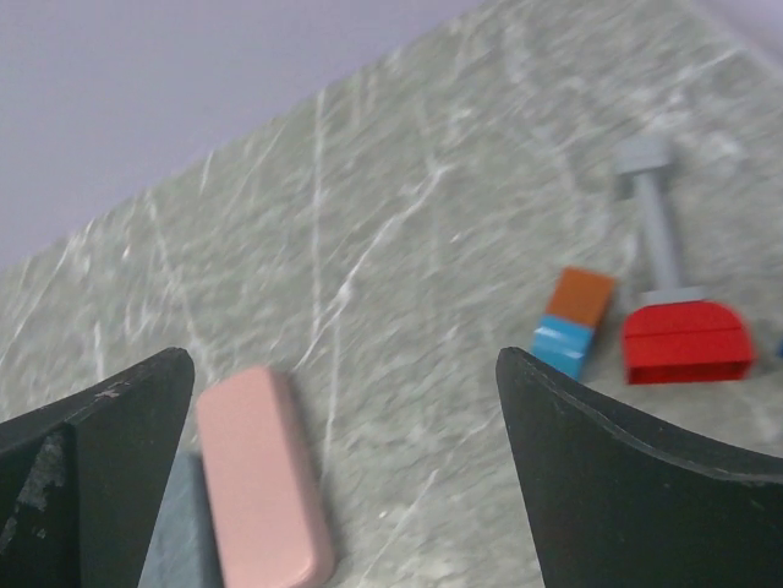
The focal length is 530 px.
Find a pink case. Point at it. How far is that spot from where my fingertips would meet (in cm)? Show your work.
Where the fingertips would meet: pixel (338, 358), depth ≈ 14.9 cm
Pink case: pixel (261, 486), depth ≈ 36.5 cm
Forward = object depth − fingertip depth = 36.5 − 14.9 = 21.6 cm
Right of the fingertips ≈ -6.2 cm
Down from the fingertips ≈ 11.6 cm
Straight-line distance = √(forward² + right² + down²) = √(21.6² + (-6.2)² + 11.6²) = 25.3 cm
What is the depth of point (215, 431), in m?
0.402
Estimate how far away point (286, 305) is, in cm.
47.4
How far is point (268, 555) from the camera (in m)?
0.340
